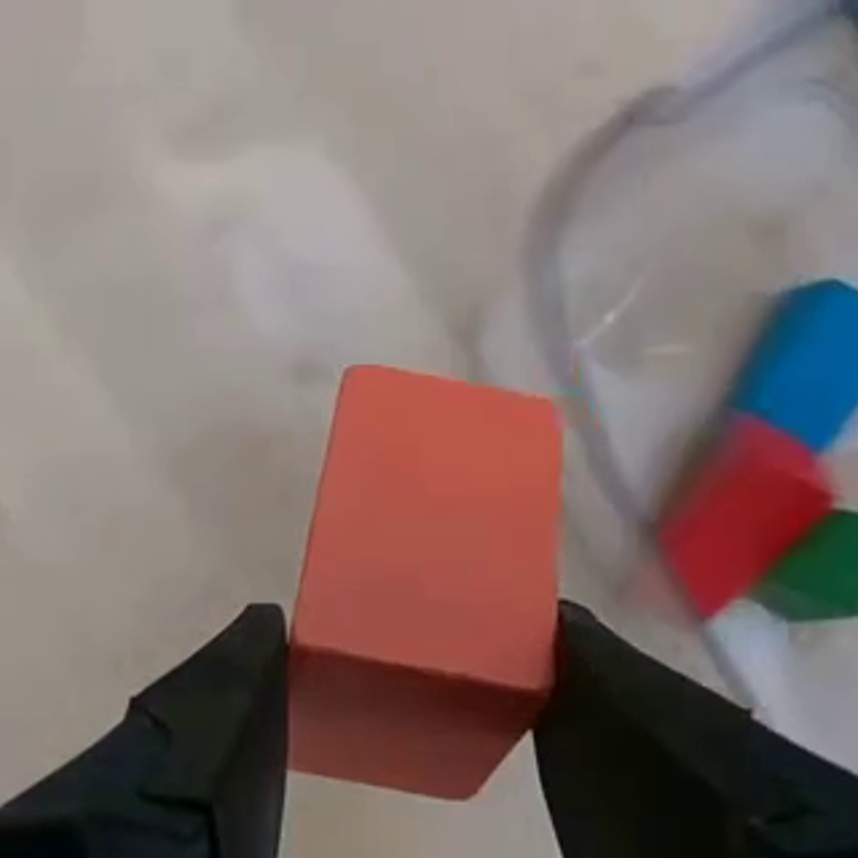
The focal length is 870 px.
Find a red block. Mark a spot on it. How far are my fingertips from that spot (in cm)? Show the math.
Where the fingertips would meet: at (423, 636), depth ≈ 10.9 cm
Red block: at (424, 577), depth ≈ 9.4 cm
Forward = object depth - fingertip depth = 9.4 - 10.9 = -1.5 cm
Right of the fingertips ≈ -0.1 cm
Down from the fingertips ≈ -0.9 cm
Distance = √(forward² + right² + down²) = √((-1.5)² + (-0.1)² + (-0.9)²) = 1.8 cm
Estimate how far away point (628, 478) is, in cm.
27.2
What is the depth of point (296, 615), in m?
0.091
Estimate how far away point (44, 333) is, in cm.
25.3
